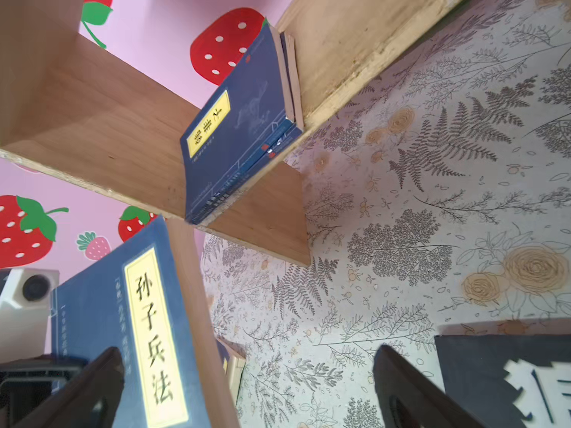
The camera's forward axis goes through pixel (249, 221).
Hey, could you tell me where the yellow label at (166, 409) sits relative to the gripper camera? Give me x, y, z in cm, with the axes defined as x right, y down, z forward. (-4.3, 9.3, 13.3)
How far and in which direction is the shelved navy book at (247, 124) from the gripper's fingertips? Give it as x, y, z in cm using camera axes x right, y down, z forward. (-0.3, -13.5, 15.4)
